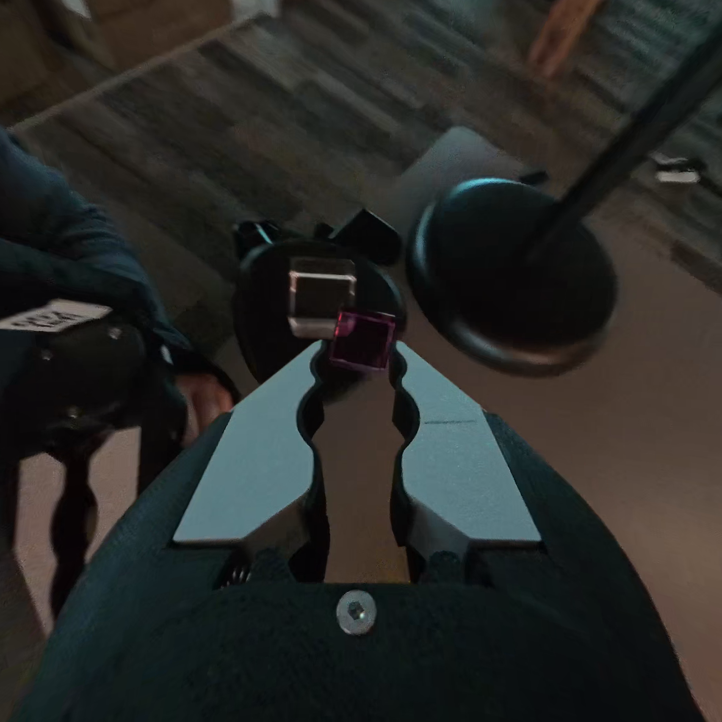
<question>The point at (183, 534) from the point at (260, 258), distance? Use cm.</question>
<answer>Just about 19.4 cm.</answer>
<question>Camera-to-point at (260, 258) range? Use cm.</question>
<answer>About 22.7 cm.</answer>
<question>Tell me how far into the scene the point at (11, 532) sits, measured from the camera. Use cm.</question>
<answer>Roughly 15.1 cm.</answer>
